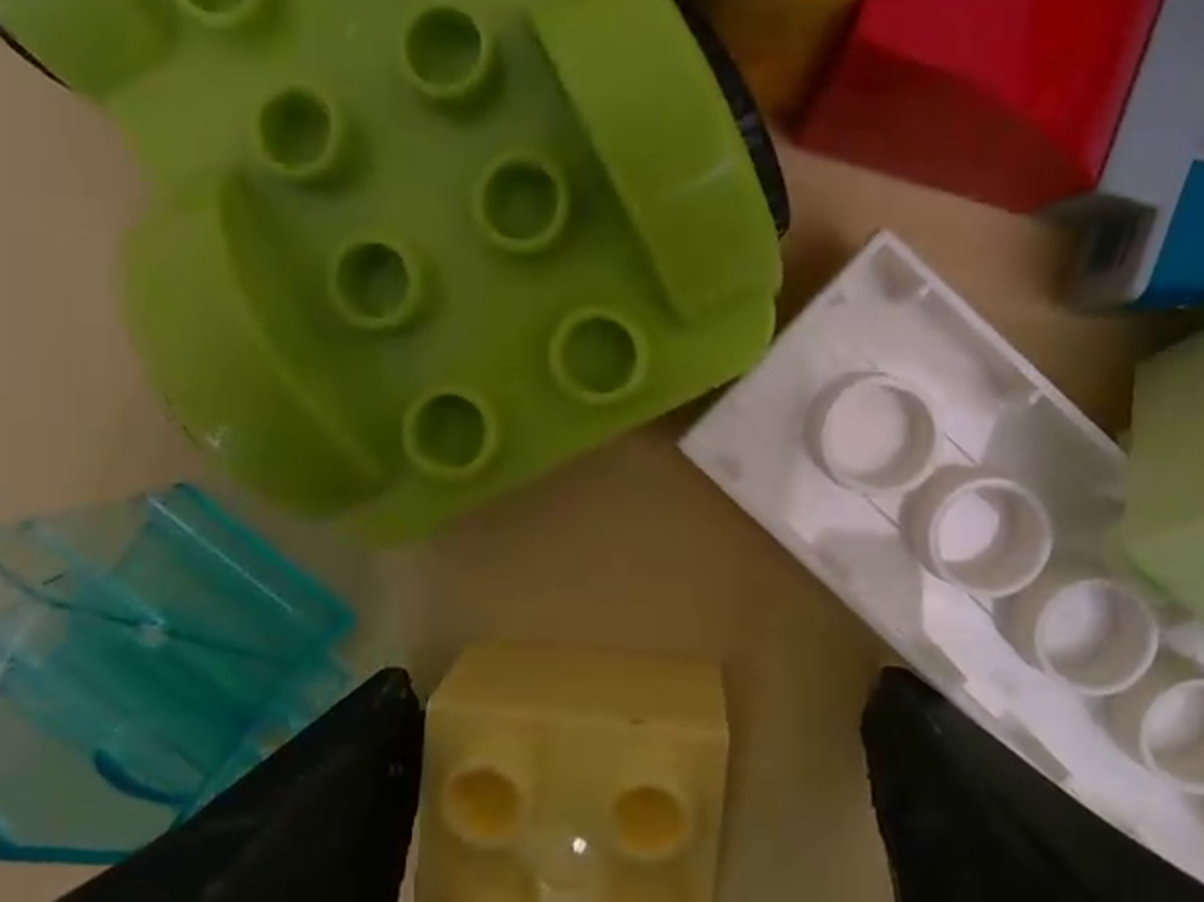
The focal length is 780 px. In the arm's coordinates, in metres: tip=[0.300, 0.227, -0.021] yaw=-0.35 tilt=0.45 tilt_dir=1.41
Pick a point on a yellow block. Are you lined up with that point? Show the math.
Yellow block: pixel (571, 763)
Going straight down, the gripper lands at: (639, 712)
Offset right in the picture ~ -0.006 m
Offset up in the picture ~ -0.001 m
Picture right, in the arm's axes = (cos(yaw), sin(yaw)) = (cos(-0.35), sin(-0.35)) = (0.939, -0.343)
Picture up, in the arm's axes = (-sin(yaw), cos(yaw)) = (0.343, 0.939)
Move = offset right * picture right + offset up * picture up = -0.006 * (0.939, -0.343) + (-0.001) * (0.343, 0.939) = (-0.006, 0.001) m
Goal = tip + move = (0.300, 0.227) + (-0.006, 0.001) = (0.294, 0.228) m
Distance to move = sqrt((-0.006)**2 + 0.001**2) = 0.006 m
Lined up (within 0.02 m)? 0.006 < 0.02, so yes
